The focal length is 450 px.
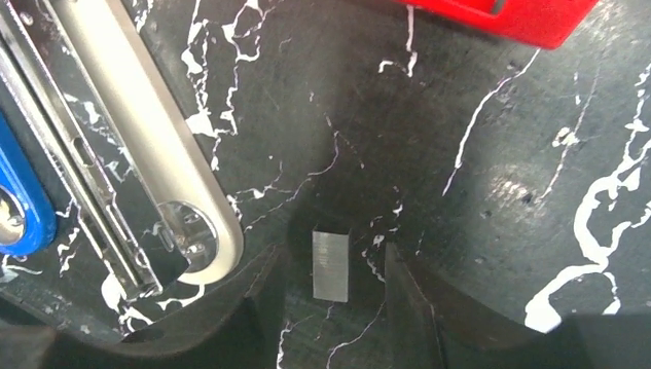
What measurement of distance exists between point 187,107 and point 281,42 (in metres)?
0.040

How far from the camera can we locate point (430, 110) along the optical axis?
0.435 feet

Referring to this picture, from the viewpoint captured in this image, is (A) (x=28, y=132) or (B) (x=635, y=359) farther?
(A) (x=28, y=132)

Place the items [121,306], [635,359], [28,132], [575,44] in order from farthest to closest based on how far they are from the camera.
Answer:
[121,306] > [28,132] > [575,44] > [635,359]

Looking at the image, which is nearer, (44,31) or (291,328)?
(44,31)

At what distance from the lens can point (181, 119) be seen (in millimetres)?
151

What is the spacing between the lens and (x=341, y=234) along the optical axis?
0.155 m

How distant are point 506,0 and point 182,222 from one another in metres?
0.121

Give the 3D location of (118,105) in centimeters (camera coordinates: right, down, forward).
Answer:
(-6.7, -2.6, 14.5)

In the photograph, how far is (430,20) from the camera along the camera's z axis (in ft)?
0.405

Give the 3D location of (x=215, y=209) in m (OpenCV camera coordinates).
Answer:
(-0.038, 0.009, 0.156)

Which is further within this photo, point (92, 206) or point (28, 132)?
point (28, 132)

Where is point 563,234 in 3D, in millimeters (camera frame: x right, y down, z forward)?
(75, 16, 137)

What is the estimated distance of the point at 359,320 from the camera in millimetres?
167

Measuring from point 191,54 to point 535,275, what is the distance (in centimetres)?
13.3

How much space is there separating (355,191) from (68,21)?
10.2 cm

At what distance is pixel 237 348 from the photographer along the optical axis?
0.089 m

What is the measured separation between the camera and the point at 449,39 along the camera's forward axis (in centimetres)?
12.4

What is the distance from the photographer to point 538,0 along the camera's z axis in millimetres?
80

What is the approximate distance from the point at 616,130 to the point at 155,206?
0.142 m

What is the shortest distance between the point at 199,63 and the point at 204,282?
3.12 inches

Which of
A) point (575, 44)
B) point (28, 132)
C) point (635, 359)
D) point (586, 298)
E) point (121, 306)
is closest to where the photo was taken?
point (635, 359)

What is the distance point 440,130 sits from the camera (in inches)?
5.27
